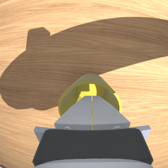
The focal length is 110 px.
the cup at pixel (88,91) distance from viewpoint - 8.2 inches
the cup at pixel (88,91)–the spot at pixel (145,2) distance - 8.2 inches
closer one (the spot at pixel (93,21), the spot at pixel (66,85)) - the spot at pixel (93,21)
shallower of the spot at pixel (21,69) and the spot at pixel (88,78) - the spot at pixel (88,78)
